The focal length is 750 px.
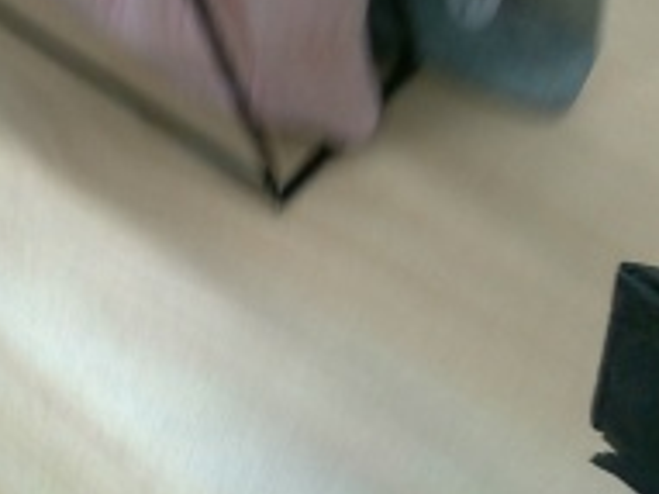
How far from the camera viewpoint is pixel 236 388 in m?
0.175

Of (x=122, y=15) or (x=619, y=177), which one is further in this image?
(x=619, y=177)

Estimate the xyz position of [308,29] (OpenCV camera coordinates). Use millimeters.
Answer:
(-6, -50, 174)

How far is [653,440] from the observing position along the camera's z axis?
9.2cm

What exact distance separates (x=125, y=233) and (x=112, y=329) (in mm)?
29

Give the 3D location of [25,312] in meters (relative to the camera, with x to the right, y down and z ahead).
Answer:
(-0.077, 0.017, 0.181)

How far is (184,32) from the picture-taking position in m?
0.183

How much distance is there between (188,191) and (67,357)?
0.185 feet

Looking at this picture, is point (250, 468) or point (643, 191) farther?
point (643, 191)

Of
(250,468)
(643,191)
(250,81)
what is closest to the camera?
(250,468)

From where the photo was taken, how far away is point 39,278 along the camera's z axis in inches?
7.33

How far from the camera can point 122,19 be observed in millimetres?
191

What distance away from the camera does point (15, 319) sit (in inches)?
7.07

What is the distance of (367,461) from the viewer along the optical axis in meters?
0.168

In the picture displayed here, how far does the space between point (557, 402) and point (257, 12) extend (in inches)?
4.33

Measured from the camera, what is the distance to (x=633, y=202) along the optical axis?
0.213 metres

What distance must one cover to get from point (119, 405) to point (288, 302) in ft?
0.159

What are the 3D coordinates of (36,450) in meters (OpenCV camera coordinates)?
(-0.067, 0.047, 0.163)

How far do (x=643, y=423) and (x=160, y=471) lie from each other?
0.106 metres

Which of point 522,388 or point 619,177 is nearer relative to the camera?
point 522,388

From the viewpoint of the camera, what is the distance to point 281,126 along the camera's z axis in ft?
0.678

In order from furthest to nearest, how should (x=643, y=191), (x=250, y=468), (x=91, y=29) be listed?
(x=91, y=29) > (x=643, y=191) > (x=250, y=468)

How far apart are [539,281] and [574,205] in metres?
0.027
